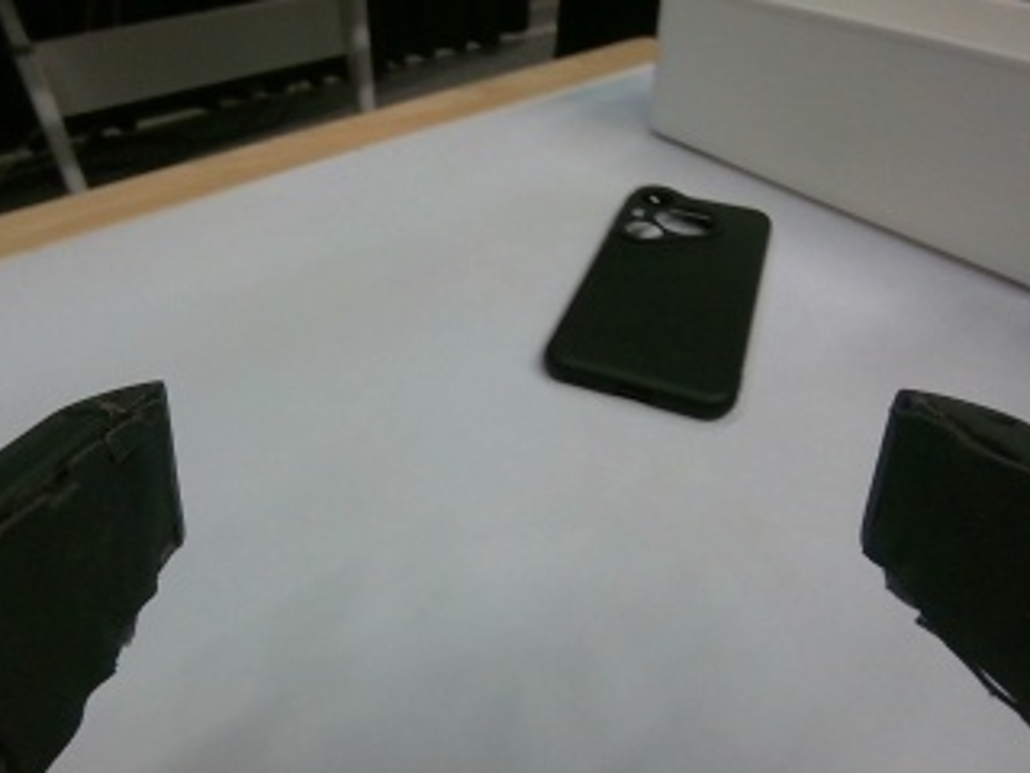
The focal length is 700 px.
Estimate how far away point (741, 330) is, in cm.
29.6
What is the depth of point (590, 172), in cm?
42.8
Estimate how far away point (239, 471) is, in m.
0.251
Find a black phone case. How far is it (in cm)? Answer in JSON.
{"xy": [655, 330], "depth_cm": 29.6}
